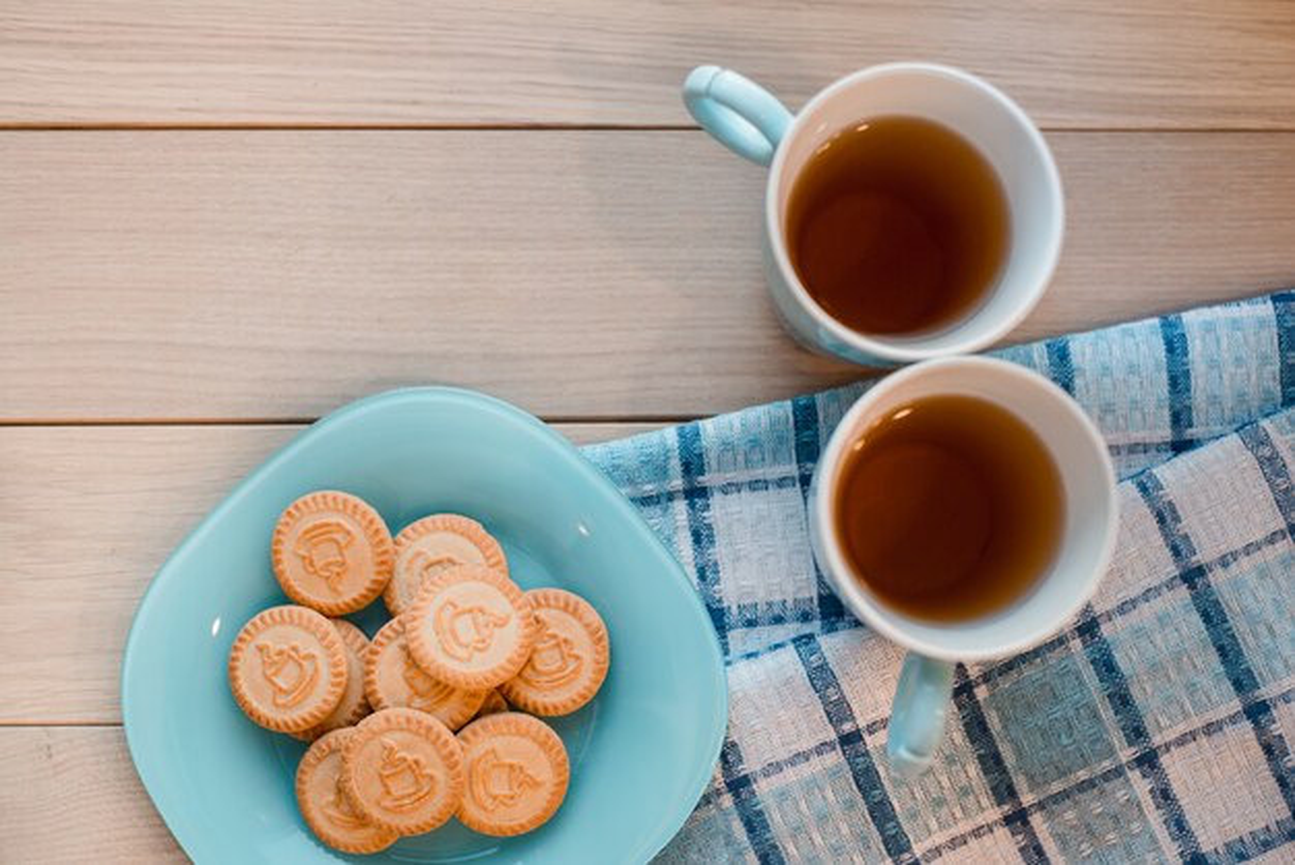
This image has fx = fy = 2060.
<question>For a two-finger grasp, how wide is the white teacup seen at <1000, 623>?</question>
<answer>87 mm</answer>
<question>Before the grasp: does the stack of biscuit fit within a 54 mm grip aperture? Reply YES or NO.</question>
<answer>NO</answer>
<question>Does the brown tea seen at <950, 508> fit in 40 mm of space side to side? Reply YES or NO.</question>
<answer>NO</answer>
<question>Width across the stamped cookie design seen at <470, 628>, please.</question>
<answer>41 mm</answer>
